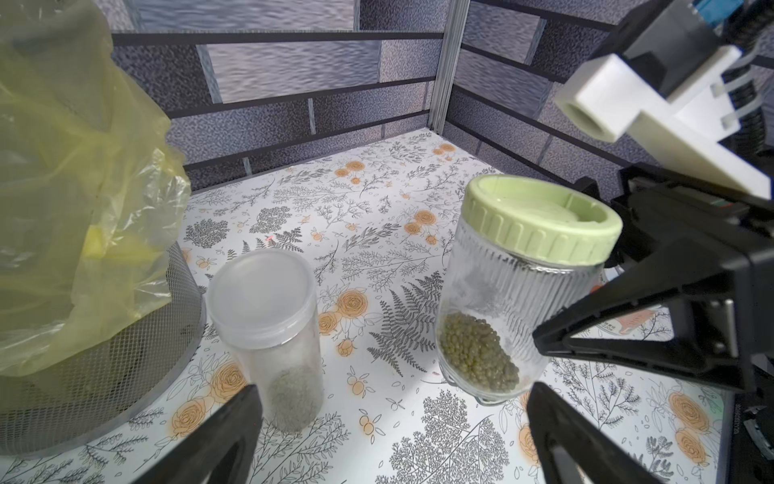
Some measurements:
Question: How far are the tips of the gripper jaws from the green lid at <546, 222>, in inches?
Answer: 3.7in

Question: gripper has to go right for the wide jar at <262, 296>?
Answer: no

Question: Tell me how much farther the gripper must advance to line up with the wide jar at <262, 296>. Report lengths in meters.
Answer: 0.054m

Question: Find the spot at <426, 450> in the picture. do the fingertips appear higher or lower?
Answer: higher

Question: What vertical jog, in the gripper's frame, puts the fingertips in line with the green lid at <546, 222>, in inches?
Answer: 1.6in up

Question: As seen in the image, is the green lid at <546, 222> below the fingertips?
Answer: no

